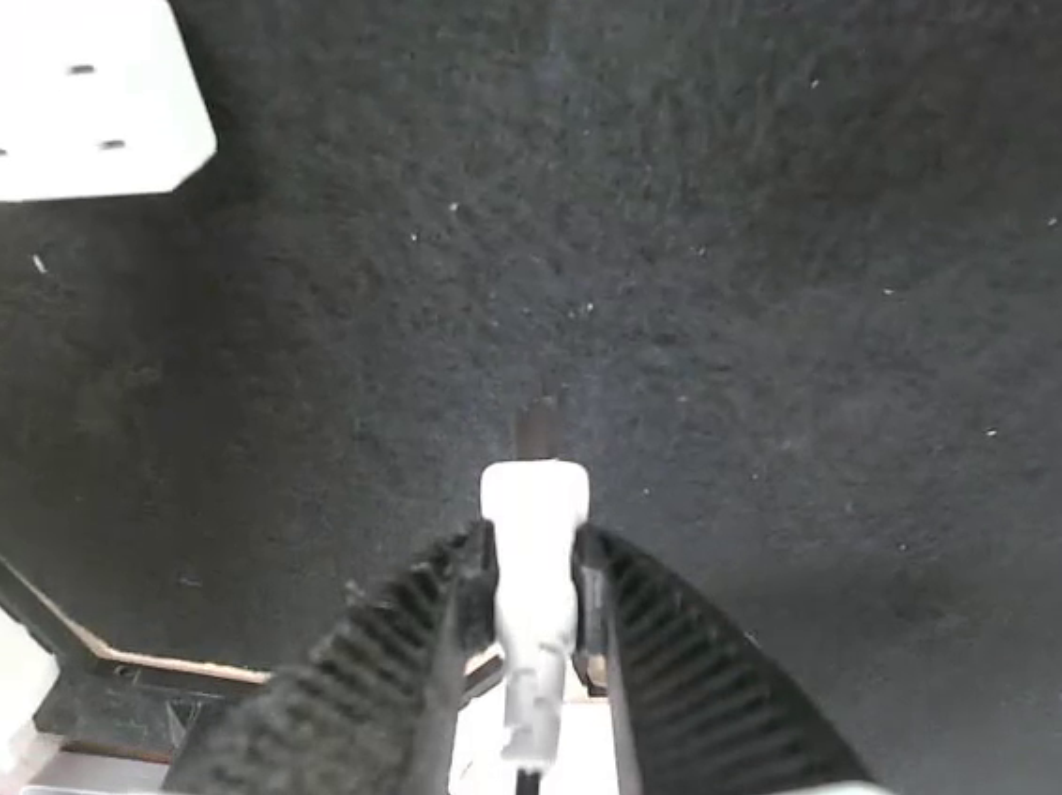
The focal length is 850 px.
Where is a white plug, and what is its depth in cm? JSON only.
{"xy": [531, 501], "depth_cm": 13.0}
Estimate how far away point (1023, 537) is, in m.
0.209
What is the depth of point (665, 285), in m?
0.172
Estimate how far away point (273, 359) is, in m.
0.188
